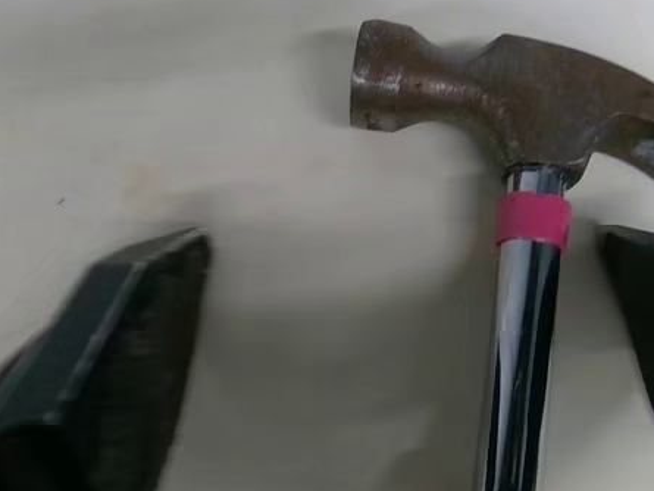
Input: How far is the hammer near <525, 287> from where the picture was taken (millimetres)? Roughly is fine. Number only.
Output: 88
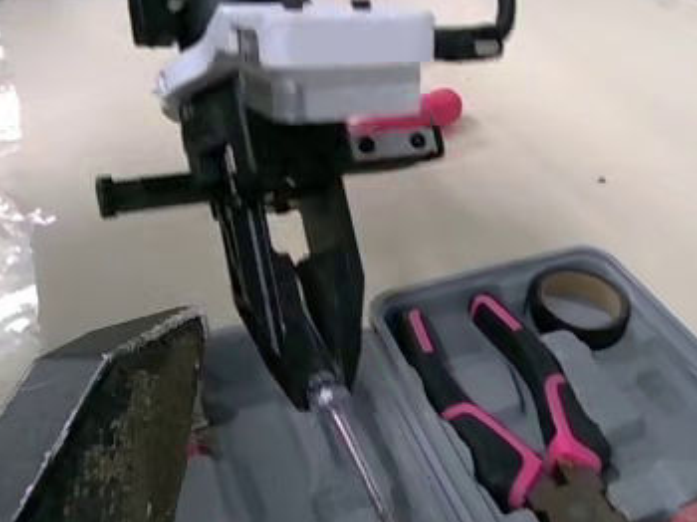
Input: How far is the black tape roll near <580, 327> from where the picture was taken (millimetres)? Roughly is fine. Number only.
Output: 306
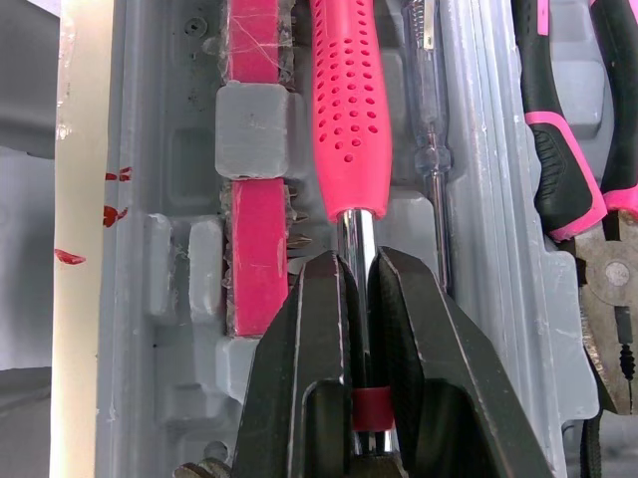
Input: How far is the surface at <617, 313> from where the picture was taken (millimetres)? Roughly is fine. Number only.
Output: 121
